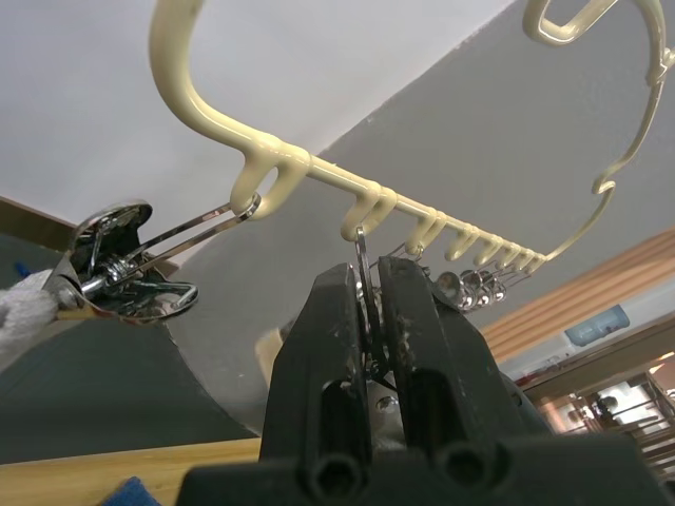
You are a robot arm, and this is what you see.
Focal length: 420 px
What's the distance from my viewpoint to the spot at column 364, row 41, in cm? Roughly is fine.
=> 82 cm
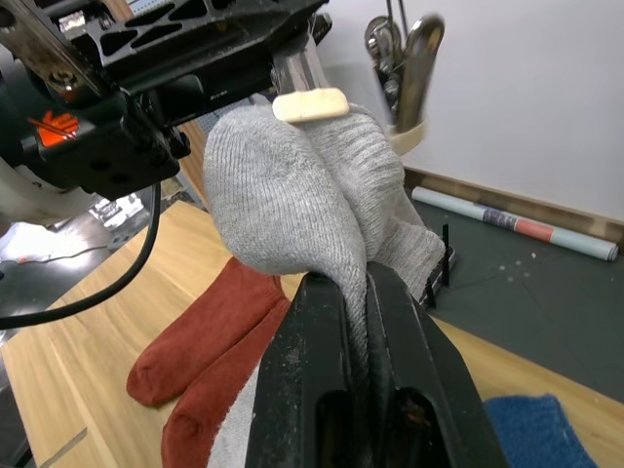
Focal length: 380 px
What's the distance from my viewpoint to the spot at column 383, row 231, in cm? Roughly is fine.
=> 11 cm
